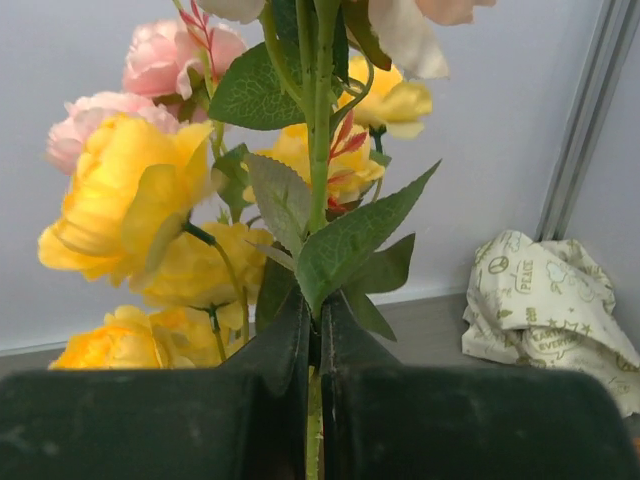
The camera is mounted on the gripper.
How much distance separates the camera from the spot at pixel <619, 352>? 0.50 meters
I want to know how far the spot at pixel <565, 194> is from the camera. 0.64 meters
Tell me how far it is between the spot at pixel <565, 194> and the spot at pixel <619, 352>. 0.24 meters
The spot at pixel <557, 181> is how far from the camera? 0.64 meters
